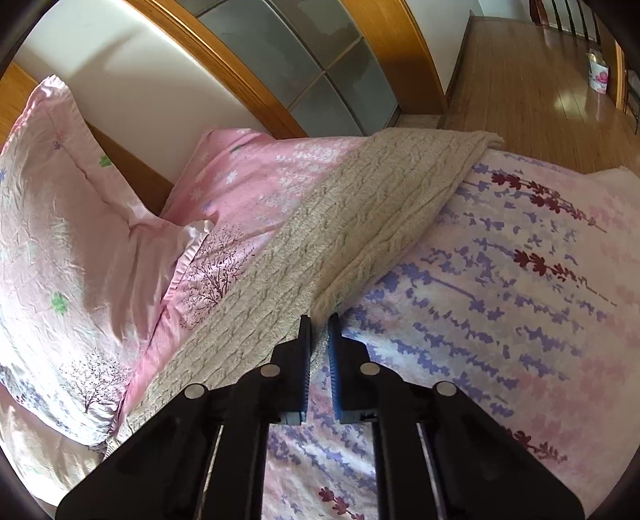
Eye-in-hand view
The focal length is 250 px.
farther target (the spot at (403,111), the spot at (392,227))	The spot at (403,111).
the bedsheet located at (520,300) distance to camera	3in.
